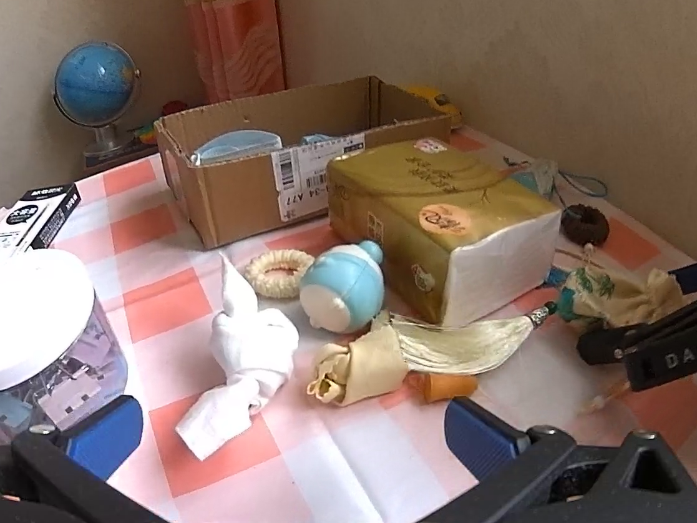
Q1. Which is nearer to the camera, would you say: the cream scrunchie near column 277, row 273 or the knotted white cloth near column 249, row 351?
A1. the knotted white cloth

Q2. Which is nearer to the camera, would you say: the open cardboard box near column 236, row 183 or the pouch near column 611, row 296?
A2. the pouch

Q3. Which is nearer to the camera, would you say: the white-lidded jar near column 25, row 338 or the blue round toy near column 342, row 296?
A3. the white-lidded jar

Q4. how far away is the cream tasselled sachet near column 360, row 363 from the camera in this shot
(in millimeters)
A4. ~211mm

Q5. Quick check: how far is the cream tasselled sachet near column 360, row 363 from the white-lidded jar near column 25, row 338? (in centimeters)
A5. ~15.7cm

